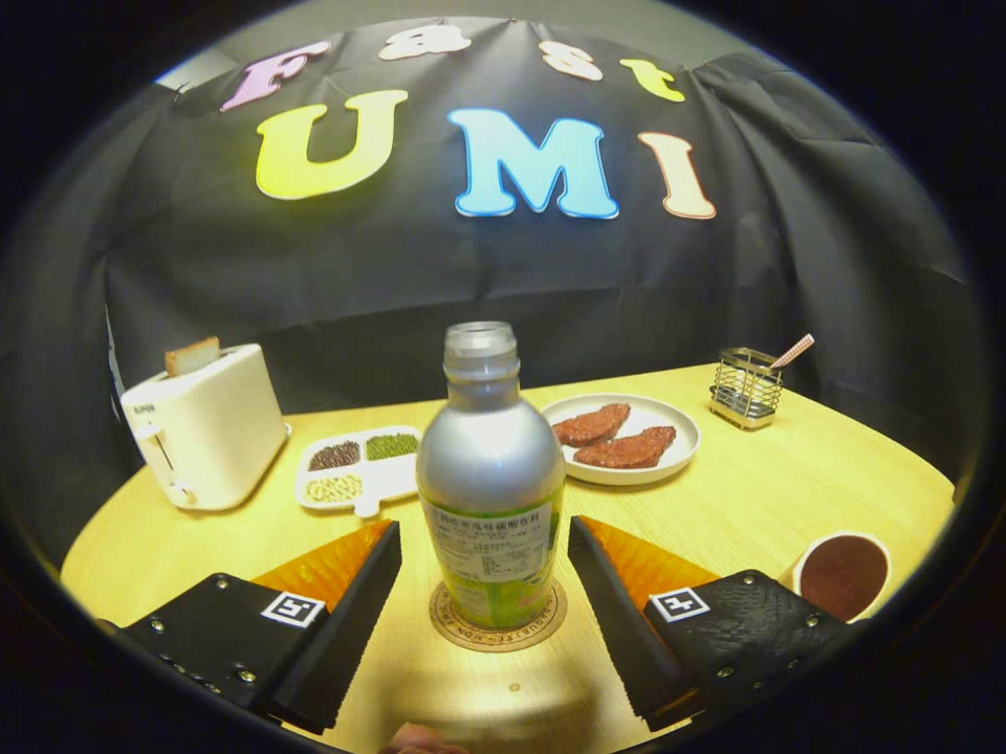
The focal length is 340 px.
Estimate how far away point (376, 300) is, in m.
0.559
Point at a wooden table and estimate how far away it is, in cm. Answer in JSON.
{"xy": [768, 492], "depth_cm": 24.0}
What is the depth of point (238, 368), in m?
0.316
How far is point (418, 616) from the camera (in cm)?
17.0
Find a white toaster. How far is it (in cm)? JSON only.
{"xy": [208, 424], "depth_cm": 24.5}
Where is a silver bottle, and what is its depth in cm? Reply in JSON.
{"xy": [490, 477], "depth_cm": 10.6}
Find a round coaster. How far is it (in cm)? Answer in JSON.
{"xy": [499, 641], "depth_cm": 14.9}
